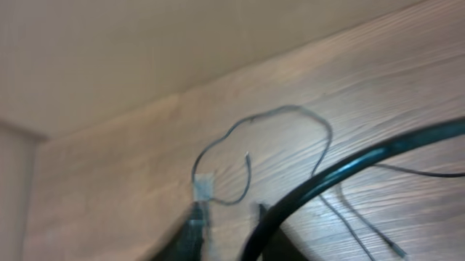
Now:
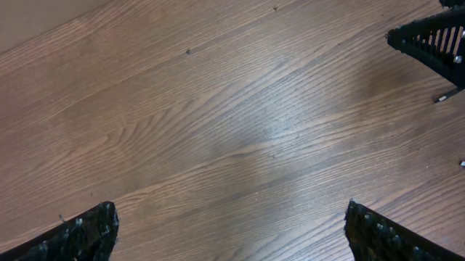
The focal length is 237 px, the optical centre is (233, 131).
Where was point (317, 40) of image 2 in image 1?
[359, 120]
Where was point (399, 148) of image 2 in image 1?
[446, 223]
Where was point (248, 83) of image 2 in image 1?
[299, 150]
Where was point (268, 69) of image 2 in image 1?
[316, 140]
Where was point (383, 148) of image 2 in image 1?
[429, 221]
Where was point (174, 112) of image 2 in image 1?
[235, 168]
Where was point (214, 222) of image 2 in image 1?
out of view
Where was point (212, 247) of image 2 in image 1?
out of view
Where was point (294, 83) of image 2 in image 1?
[339, 153]
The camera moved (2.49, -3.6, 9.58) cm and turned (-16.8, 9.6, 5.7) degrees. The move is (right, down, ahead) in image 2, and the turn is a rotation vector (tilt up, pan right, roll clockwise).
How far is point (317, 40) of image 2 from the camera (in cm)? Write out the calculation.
Match in image 1: (359, 120)
Lens distortion: small
Corrected for the turn = (359, 120) rotated by (16.8, -9.6, -5.7) degrees = (313, 40)
Parallax in x = 313 - 317 = -4 px, too small to triangulate
Depth ≈ 42.6 cm
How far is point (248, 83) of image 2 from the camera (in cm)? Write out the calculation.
Match in image 1: (299, 150)
Lens distortion: small
Corrected for the turn = (299, 150) rotated by (16.8, -9.6, -5.7) degrees = (257, 75)
Parallax in x = 257 - 248 = 9 px, too small to triangulate
Depth ≈ 43.5 cm
